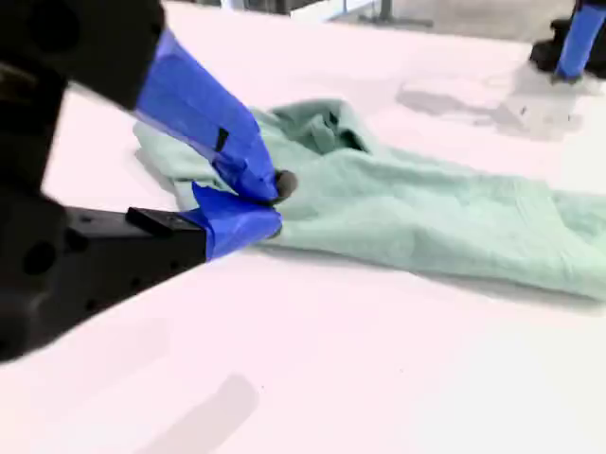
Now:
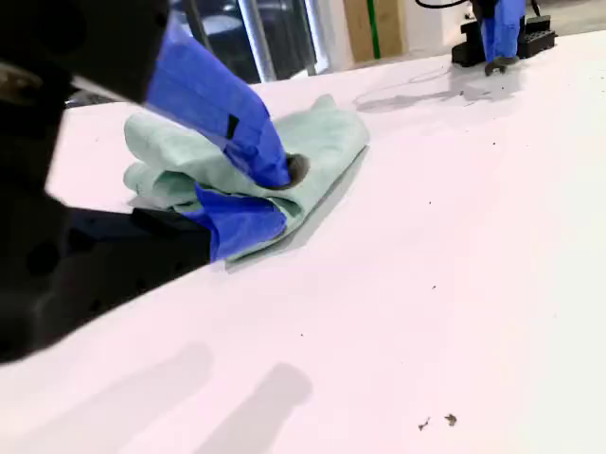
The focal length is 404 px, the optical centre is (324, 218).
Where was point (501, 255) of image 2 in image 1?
[486, 339]
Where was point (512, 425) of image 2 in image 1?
out of view
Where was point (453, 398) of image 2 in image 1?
out of view
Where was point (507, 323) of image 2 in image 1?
[463, 426]
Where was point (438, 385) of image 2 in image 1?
out of view
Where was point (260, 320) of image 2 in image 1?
[238, 347]
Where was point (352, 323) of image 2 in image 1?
[321, 379]
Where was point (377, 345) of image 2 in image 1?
[335, 414]
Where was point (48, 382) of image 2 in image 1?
[36, 361]
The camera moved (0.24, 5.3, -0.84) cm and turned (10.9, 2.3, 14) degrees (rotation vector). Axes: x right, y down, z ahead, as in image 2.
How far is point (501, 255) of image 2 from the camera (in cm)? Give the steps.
In image 1: (486, 339)
Lens distortion: too large to triangulate
Depth ~ 17.2 cm
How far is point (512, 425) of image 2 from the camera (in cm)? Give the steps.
In image 1: out of view, so can't triangulate
Depth ~ 10.6 cm
